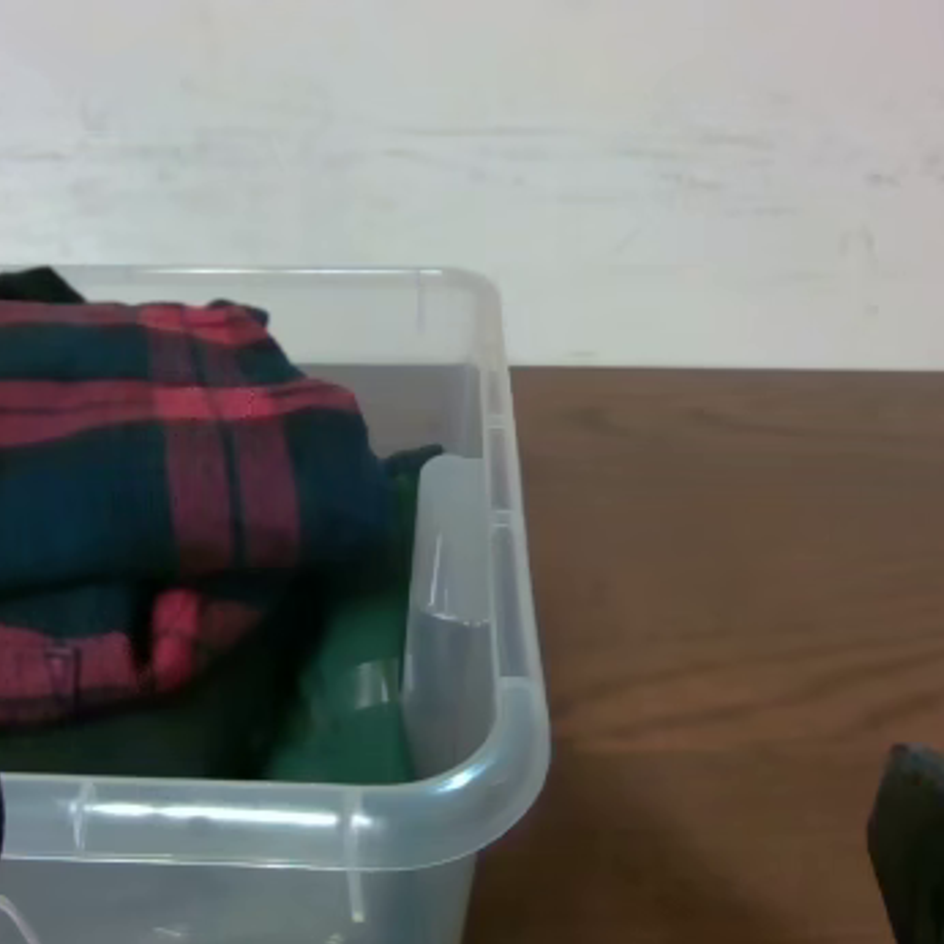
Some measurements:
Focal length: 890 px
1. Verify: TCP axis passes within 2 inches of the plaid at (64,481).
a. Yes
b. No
b. No
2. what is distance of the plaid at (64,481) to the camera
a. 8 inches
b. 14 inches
a. 8 inches
